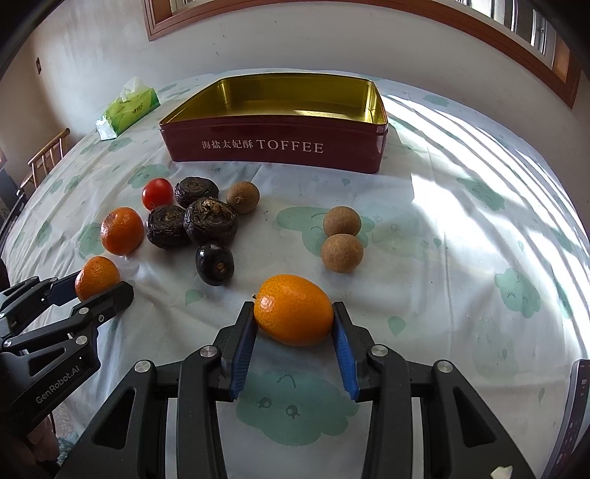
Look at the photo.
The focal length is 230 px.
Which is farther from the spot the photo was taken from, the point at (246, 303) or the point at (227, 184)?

point at (227, 184)

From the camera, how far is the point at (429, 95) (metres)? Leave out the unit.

0.353

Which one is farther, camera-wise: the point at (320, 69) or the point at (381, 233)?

point at (320, 69)

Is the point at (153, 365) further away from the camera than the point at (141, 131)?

Nope

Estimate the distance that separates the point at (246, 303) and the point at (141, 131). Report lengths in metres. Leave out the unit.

0.398

